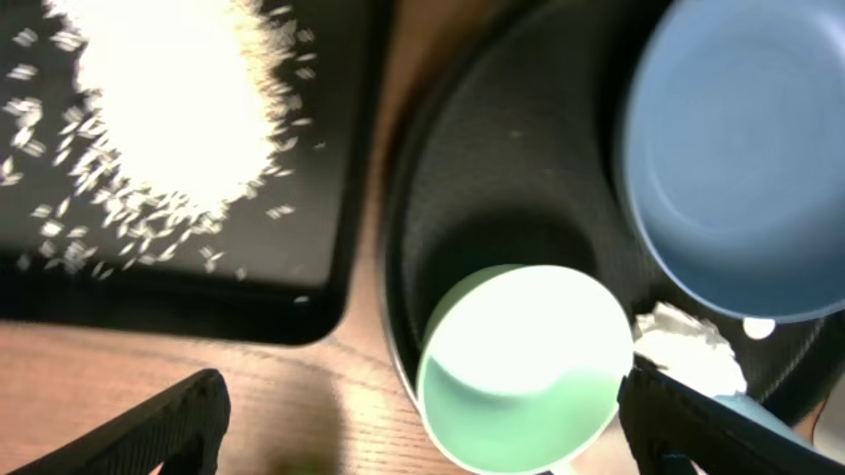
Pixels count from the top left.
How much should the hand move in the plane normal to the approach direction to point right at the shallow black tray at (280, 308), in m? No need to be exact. It's 0.08 meters left and 0.07 meters down.
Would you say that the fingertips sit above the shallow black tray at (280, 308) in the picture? No.
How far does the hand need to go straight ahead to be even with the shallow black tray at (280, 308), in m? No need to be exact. Estimated 0.12 meters.
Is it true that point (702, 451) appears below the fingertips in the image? Yes.
